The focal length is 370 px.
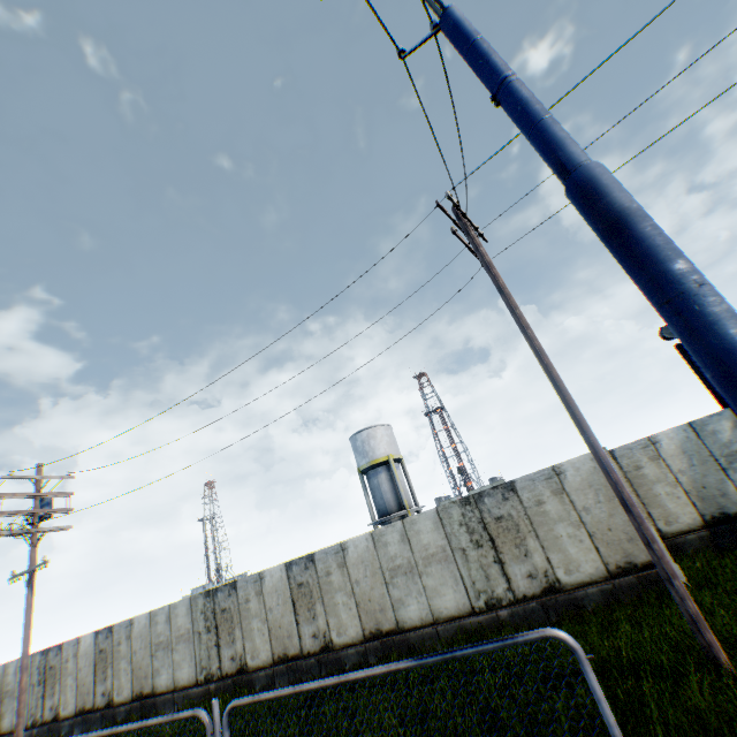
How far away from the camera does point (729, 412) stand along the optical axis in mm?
11641

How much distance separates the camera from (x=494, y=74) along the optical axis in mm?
3406

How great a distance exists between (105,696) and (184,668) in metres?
4.79

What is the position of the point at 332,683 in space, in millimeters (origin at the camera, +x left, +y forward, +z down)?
(333, 3387, 2895)

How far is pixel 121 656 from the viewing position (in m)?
15.6

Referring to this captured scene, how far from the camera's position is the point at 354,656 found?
37.6ft

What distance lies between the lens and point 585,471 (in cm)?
1013

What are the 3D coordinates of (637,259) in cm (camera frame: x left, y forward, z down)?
(-179, 245, -72)

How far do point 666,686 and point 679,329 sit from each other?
5.87 metres

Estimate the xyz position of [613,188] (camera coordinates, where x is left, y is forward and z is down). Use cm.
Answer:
(-174, 262, -128)

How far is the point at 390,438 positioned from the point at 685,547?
23156 mm

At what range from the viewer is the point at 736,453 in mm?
11312

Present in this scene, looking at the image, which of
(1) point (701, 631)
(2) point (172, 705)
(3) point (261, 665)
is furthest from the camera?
(2) point (172, 705)

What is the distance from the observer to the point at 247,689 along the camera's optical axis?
12281 millimetres

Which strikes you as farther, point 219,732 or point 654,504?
point 654,504

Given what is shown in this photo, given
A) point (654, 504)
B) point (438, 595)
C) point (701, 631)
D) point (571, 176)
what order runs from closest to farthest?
point (571, 176)
point (701, 631)
point (438, 595)
point (654, 504)

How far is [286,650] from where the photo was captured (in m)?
12.5

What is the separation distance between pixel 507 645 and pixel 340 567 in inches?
425

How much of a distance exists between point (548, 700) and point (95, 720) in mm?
19341

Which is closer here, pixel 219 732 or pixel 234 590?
pixel 219 732

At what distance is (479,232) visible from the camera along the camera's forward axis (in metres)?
9.18

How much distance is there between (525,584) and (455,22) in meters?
11.8
